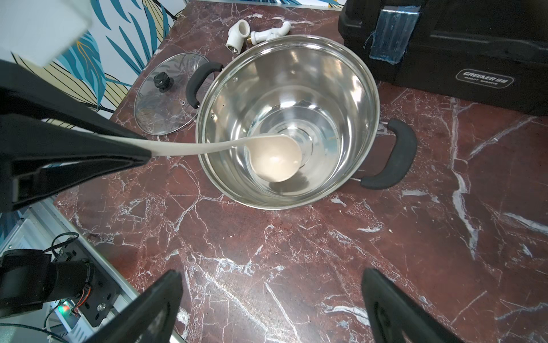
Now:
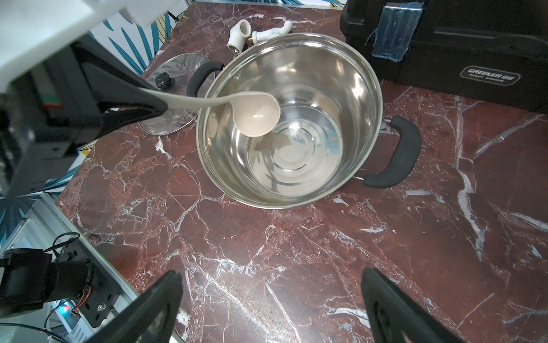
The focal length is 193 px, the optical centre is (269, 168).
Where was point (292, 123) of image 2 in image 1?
[290, 123]
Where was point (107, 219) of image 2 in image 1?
[106, 219]
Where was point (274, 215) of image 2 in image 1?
[273, 215]
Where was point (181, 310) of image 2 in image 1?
[181, 309]
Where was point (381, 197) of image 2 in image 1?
[378, 197]
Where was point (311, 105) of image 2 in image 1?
[309, 105]
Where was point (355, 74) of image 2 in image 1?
[353, 76]
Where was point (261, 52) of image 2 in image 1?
[260, 53]
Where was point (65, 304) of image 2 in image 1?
[64, 304]
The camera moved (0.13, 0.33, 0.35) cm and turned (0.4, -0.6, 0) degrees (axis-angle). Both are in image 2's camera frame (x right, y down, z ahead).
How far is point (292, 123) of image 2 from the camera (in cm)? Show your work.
In image 1: (290, 123)
Lens distortion: small
Corrected for the turn = (290, 123) rotated by (-0.4, 0.6, 0) degrees = (292, 124)
Disparity in y = 124 - 123 = 1 px, too small to triangulate
Depth by eye ≈ 38.6 cm
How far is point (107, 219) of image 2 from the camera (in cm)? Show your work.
In image 1: (106, 219)
Lens distortion: small
Corrected for the turn = (106, 219) rotated by (-0.4, 0.6, 0) degrees = (109, 220)
Disparity in x = 109 - 107 = 2 px, too small to triangulate
Depth by eye ≈ 44.4 cm
